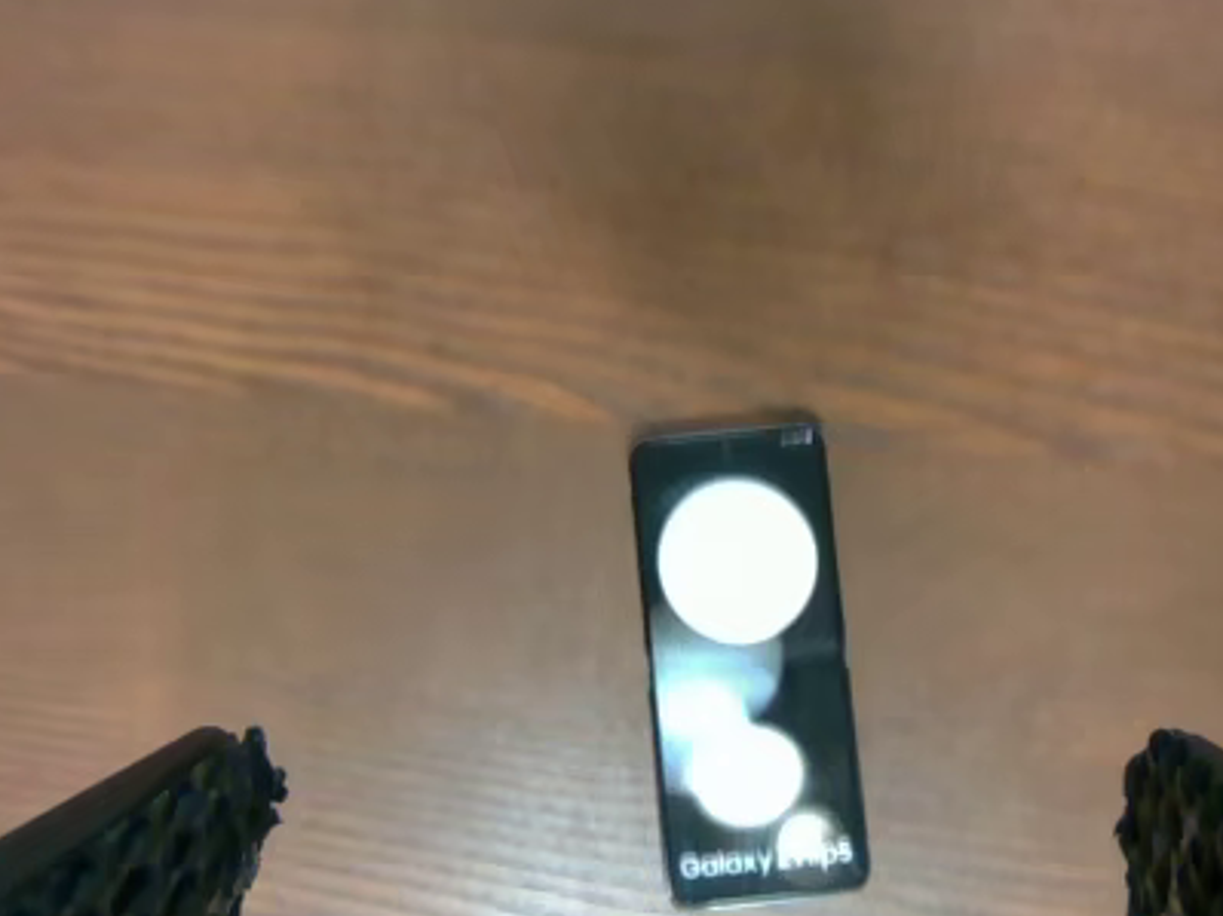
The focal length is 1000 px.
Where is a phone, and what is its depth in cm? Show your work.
Pixel: (764, 828)
Edge pixels: (721, 431), (771, 900)
Size in the image = √((771 − 721)² + (900 − 431)²) = 472 px
True size ≈ 16.1 cm
Distance from the camera = focal length × true size ÷ size in the image = 1000 × 16.1 ÷ 472 = 34.1 cm
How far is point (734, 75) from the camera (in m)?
0.378
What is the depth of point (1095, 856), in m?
0.346
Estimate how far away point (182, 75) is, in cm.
37.6
